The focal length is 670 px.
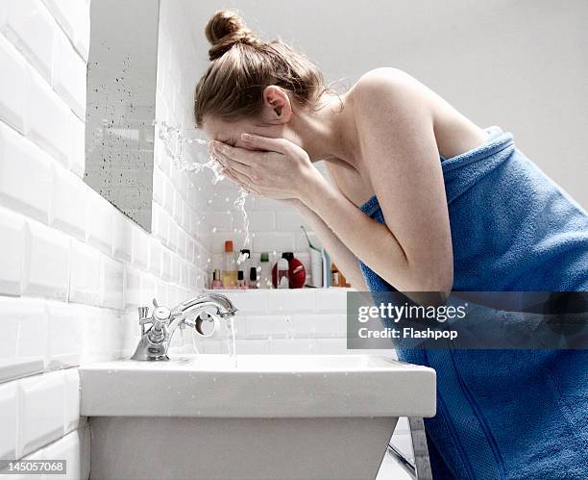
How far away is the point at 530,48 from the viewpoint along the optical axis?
2.85 meters

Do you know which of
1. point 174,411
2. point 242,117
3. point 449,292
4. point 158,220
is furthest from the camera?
point 158,220

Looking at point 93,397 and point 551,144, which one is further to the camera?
point 551,144

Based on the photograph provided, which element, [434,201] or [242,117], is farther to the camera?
[242,117]

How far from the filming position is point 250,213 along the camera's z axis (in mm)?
2934

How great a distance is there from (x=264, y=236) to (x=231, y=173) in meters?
1.70

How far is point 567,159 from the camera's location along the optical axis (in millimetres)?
2805

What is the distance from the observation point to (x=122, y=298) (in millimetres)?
1208

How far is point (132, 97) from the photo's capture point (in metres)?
1.36

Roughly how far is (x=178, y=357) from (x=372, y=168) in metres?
0.56

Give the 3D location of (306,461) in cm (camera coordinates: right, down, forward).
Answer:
(2, 28, 84)

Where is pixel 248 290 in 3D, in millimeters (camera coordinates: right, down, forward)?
(-185, 207, 2713)

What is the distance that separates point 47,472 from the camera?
72 centimetres

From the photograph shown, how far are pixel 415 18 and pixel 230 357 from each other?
190 cm

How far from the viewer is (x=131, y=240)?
50.8 inches

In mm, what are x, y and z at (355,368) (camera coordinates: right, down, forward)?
(76, 160, 833)

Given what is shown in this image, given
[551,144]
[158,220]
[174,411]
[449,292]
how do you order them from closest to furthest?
[174,411] < [449,292] < [158,220] < [551,144]

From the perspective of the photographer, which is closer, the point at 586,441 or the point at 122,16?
the point at 586,441

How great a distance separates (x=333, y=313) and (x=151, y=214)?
1.33m

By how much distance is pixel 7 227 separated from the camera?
62 centimetres

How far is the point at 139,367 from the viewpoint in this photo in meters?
0.83

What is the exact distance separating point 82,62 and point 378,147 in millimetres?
436

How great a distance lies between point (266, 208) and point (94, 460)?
6.91 ft
